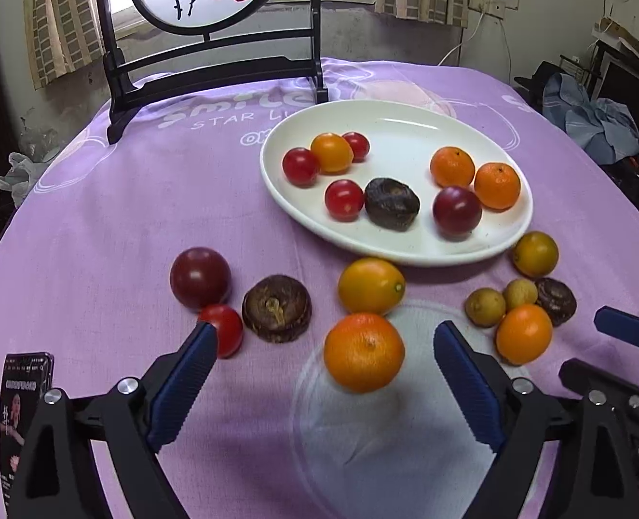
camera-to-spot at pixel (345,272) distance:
17.4 centimetres
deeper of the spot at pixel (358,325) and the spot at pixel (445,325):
The spot at pixel (358,325)
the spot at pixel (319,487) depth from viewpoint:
12.1 centimetres
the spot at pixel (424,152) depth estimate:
29.8 centimetres
